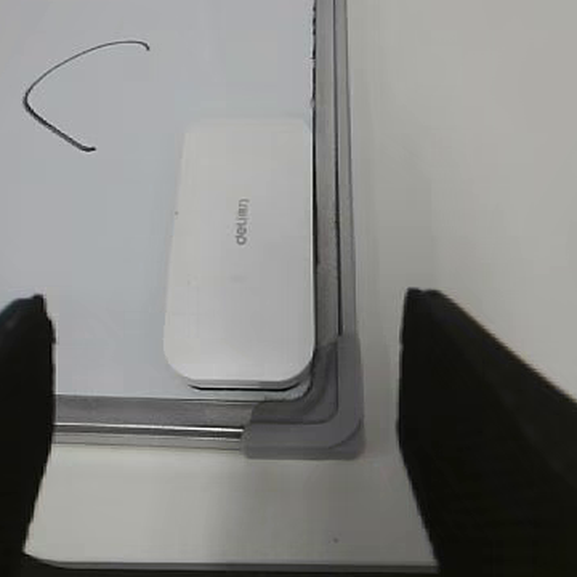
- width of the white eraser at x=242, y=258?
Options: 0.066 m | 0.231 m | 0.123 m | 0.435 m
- 0.066 m
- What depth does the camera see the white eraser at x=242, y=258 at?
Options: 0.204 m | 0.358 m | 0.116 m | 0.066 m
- 0.358 m
